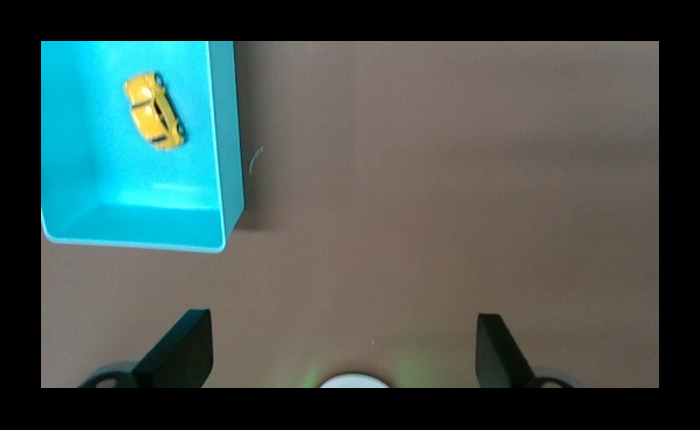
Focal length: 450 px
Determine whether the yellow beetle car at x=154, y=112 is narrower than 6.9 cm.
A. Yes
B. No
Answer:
A. Yes
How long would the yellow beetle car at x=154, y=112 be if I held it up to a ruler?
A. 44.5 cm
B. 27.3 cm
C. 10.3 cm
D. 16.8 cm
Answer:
C. 10.3 cm
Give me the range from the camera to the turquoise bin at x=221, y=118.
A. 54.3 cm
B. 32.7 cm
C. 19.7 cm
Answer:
A. 54.3 cm
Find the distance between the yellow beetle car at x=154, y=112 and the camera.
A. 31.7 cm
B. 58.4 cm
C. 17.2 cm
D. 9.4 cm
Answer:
B. 58.4 cm
